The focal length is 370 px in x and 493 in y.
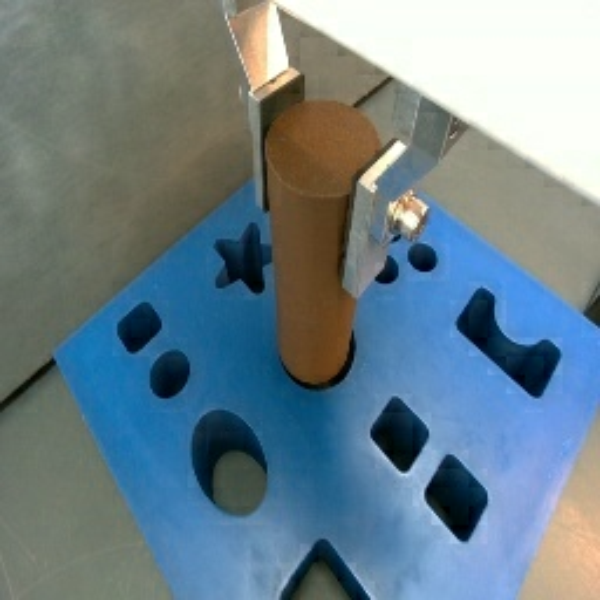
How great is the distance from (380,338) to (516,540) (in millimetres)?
93

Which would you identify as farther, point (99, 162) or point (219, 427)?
point (99, 162)

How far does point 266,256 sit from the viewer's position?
0.246 m

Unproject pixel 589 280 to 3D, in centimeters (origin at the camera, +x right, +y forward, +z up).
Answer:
(23.0, 28.1, 1.3)

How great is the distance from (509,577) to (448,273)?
0.124 m

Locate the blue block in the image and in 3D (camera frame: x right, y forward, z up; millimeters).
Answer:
(326, 469), at (16, 176, -60)

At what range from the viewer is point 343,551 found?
16.0 centimetres

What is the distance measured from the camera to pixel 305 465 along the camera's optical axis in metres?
0.177

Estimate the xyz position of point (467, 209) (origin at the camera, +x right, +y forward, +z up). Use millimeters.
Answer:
(153, 319, 61)

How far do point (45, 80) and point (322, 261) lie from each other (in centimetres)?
23.2

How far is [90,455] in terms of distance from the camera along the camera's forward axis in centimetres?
23.3

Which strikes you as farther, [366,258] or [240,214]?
[240,214]

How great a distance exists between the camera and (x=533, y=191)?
327 millimetres

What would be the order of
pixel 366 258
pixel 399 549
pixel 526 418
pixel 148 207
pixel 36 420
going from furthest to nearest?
pixel 148 207
pixel 36 420
pixel 526 418
pixel 399 549
pixel 366 258

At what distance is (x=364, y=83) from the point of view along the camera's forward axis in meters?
0.397

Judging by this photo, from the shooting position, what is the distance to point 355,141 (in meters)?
0.131

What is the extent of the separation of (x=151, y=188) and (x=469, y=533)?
270 millimetres

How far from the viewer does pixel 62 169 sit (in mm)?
254
